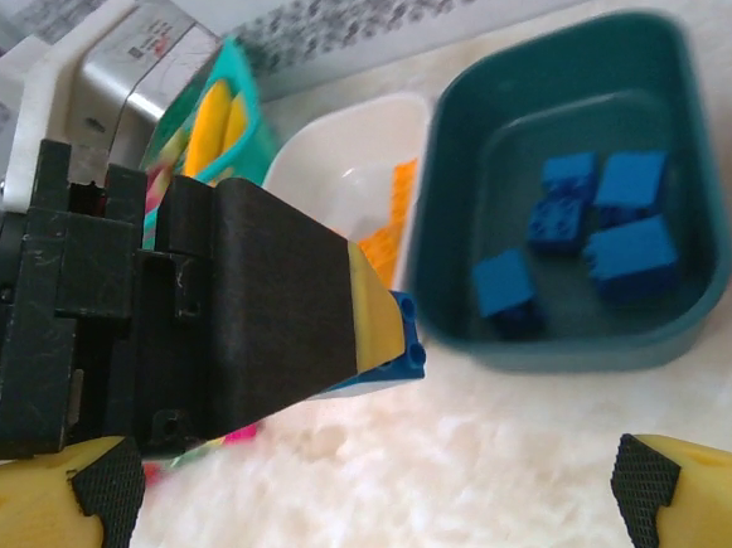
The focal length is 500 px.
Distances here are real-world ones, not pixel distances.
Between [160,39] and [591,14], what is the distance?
0.43 m

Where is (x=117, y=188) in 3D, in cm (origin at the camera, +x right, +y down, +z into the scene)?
(-5.3, -1.8, 10.6)

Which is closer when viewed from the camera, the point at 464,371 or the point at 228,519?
the point at 464,371

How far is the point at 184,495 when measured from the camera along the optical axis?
15.51 inches

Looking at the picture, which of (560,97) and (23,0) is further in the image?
(23,0)

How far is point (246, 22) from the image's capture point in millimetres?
581

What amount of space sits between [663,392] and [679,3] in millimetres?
326

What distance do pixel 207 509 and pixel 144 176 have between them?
0.34 meters

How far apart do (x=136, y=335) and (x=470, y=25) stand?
510 mm

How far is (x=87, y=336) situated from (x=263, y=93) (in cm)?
63.9

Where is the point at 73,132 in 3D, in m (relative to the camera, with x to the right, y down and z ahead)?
(-0.079, -0.038, 0.135)

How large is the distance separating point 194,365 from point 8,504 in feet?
0.14

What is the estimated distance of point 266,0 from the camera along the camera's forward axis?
549 millimetres

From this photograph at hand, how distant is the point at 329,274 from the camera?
127mm

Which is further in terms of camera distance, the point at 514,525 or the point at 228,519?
the point at 228,519

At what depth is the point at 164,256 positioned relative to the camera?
0.350 ft

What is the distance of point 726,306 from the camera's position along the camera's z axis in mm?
262

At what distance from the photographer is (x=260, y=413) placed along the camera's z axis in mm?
104

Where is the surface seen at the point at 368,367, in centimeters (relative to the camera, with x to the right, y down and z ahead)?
(0.1, 2.4, 13.0)

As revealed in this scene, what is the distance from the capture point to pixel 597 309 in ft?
0.97

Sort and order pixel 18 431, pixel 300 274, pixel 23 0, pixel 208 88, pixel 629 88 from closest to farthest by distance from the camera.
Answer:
pixel 18 431, pixel 300 274, pixel 629 88, pixel 208 88, pixel 23 0

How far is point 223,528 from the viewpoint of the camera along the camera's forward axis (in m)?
0.36

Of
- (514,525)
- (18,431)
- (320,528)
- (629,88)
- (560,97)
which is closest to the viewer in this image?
(18,431)
